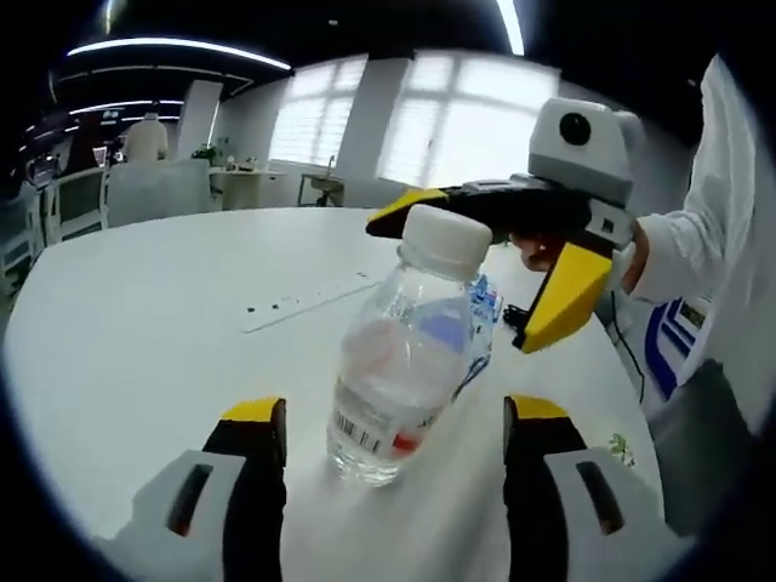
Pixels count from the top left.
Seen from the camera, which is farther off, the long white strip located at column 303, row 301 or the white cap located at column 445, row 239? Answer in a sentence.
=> Comparing the long white strip located at column 303, row 301 with the white cap located at column 445, row 239, the object at greater depth is the long white strip.
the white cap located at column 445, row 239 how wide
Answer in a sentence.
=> From the image, the width of the white cap located at column 445, row 239 is estimated at 0.8 inches.
